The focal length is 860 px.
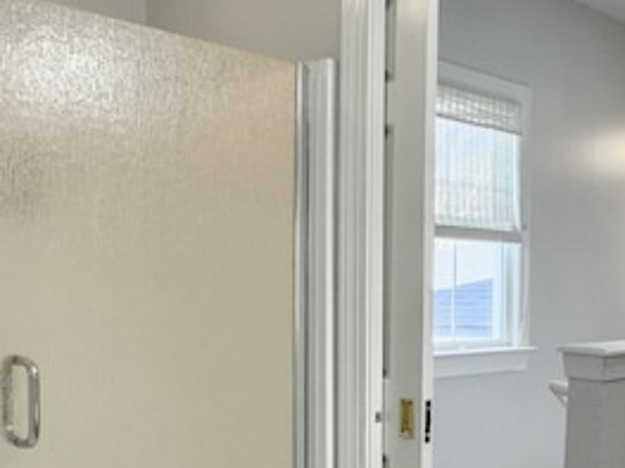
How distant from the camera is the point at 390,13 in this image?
216 centimetres

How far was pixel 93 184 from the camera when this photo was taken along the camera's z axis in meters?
1.83

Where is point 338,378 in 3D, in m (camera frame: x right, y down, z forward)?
(0.07, 0.36, 2.14)

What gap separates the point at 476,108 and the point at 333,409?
1.96 m

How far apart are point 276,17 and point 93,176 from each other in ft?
2.67

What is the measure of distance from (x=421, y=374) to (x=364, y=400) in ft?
0.50

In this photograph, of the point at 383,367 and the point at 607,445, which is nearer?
the point at 383,367

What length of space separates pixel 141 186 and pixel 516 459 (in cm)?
254

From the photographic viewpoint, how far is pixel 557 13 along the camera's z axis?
13.5 ft

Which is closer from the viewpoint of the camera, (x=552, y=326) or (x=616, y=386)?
(x=616, y=386)

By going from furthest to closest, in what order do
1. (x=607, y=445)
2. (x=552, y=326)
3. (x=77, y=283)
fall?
(x=552, y=326)
(x=607, y=445)
(x=77, y=283)

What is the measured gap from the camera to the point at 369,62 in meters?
2.13

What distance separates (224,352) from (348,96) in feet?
2.25

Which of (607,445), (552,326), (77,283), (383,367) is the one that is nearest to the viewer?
(77,283)

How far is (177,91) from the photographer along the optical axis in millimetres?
1963

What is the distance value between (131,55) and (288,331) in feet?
2.30

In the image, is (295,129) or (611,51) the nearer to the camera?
(295,129)

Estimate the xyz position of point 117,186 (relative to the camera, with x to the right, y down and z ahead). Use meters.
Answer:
(-0.38, -0.09, 1.86)

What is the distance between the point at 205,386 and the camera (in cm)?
197

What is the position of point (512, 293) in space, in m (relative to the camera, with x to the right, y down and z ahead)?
(0.91, 0.27, 3.87)

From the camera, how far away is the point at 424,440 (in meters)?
2.05

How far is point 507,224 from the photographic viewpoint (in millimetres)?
3839

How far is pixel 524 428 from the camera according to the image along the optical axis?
3.81m
